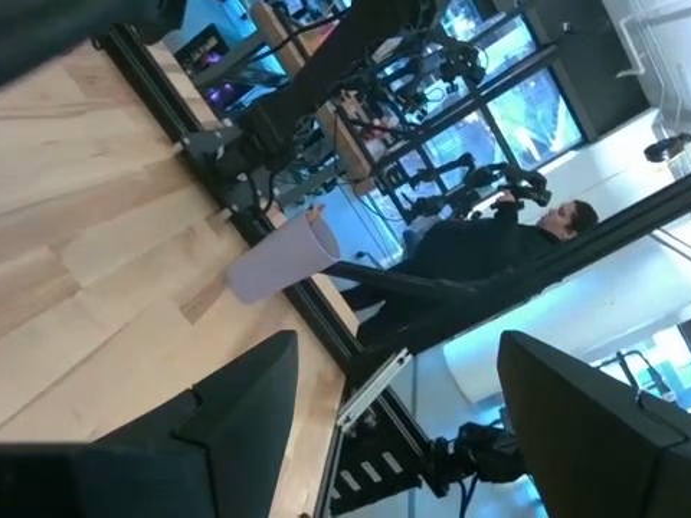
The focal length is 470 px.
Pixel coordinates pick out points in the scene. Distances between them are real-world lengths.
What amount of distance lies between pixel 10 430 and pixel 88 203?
23.0 cm

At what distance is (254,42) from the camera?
1896 millimetres

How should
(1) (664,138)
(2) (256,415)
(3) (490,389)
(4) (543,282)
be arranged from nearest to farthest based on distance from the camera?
1. (2) (256,415)
2. (4) (543,282)
3. (1) (664,138)
4. (3) (490,389)

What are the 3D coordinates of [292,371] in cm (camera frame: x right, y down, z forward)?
(-1.1, 2.3, 9.6)

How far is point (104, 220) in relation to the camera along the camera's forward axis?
1.502 ft

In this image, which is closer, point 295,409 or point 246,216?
point 295,409

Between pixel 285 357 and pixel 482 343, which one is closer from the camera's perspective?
pixel 285 357

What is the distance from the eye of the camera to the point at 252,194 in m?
0.69

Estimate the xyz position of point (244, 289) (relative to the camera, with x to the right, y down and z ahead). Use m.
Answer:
(-0.126, 0.039, 0.588)

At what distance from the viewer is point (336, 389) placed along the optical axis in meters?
0.68

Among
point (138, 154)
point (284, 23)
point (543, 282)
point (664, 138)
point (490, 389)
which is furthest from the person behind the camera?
point (490, 389)

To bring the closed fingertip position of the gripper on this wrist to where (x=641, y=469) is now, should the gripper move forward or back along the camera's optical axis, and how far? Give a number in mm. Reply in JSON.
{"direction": "back", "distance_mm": 49}

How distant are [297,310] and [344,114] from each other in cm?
148.5

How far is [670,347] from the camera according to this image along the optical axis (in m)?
4.16

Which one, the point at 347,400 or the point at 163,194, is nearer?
the point at 163,194

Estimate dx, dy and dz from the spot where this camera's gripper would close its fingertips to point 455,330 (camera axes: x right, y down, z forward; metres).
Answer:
(0.147, 0.085, 0.570)

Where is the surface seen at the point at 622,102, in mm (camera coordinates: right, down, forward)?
(2470, -1393, 4033)

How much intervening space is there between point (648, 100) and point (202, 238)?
465.5 cm

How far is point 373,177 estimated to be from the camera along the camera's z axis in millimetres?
2005

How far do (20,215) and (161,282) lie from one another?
0.14m

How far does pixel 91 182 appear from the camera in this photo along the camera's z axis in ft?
1.55

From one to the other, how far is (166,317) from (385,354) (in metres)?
0.36

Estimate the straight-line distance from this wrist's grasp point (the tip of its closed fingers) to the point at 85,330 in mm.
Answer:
348

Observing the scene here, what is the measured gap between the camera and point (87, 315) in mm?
385

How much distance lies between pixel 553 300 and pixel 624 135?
1.58 m

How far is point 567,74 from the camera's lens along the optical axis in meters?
4.06

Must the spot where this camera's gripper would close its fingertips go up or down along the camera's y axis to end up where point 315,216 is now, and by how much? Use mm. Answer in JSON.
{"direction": "up", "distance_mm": 71}
